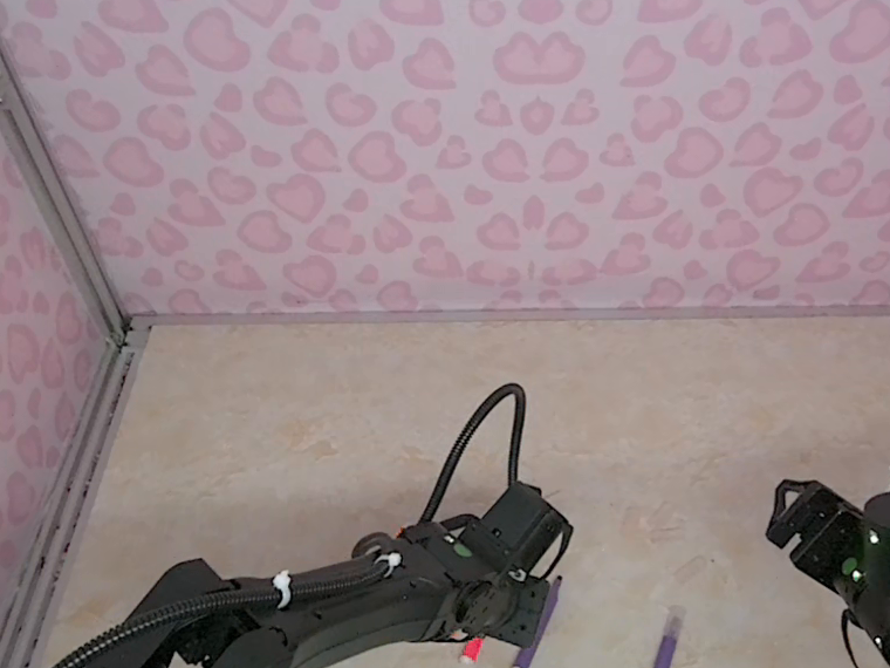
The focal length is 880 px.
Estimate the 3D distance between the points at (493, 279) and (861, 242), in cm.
49.7
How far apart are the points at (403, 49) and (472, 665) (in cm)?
66.9
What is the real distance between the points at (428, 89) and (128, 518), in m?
0.612
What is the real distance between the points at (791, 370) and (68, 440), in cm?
96.6
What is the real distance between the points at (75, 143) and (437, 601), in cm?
77.2
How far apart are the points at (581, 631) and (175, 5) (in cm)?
79.4
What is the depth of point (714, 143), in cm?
106.6
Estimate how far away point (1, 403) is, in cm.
101.2
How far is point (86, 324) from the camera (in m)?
1.213
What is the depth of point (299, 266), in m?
1.204
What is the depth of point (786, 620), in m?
0.949
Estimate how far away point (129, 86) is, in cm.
99.4
